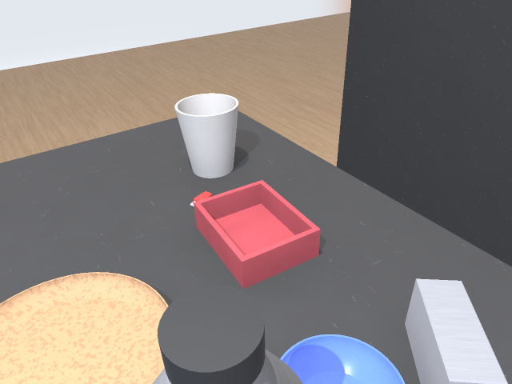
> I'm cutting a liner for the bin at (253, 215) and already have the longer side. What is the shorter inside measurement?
3 inches
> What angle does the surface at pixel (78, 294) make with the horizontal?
25 degrees
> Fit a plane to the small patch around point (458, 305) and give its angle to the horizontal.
0 degrees
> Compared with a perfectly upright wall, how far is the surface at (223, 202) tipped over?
0 degrees
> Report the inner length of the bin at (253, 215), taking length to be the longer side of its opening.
4 inches
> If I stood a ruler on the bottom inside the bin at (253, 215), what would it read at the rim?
1 inch
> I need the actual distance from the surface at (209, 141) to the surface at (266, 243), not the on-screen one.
6 inches
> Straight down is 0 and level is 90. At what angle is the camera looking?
57 degrees
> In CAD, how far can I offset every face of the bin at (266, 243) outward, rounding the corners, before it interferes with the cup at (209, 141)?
3 inches
